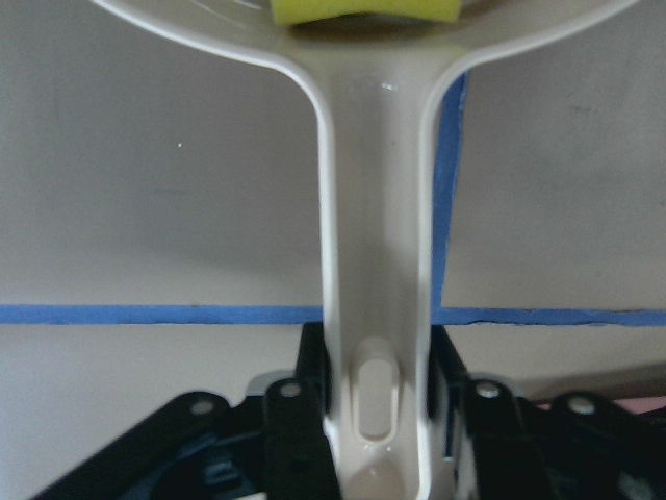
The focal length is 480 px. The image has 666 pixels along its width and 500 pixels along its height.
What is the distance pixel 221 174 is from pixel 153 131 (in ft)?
0.104

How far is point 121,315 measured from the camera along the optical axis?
0.218m

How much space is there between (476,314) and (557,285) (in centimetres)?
3.9

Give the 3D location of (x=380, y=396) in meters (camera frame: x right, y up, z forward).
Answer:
(0.013, -0.044, 0.145)

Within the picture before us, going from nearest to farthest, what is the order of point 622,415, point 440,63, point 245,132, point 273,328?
point 622,415 < point 440,63 < point 245,132 < point 273,328

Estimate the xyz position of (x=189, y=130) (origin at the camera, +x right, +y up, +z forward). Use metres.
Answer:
(-0.060, 0.048, 0.197)

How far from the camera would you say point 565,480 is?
0.342ft

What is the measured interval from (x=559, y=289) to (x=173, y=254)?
175 millimetres

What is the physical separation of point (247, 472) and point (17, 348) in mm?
173

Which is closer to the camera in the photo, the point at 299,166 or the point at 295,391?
the point at 295,391

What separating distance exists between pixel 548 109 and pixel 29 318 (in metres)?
0.244

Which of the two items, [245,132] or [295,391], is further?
[245,132]

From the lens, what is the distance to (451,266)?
0.217 meters

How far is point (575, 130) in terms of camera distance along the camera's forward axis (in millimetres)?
202

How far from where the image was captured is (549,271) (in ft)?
0.717

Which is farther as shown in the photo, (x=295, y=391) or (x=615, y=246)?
(x=615, y=246)

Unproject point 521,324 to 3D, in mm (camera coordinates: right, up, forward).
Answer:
(86, -35, 225)

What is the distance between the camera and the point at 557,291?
0.221 m

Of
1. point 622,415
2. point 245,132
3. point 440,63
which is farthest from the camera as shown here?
point 245,132

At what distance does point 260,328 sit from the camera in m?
0.221

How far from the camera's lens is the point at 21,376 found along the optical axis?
0.224m

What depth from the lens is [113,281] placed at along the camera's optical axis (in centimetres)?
21.4

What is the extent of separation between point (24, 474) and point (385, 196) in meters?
0.232
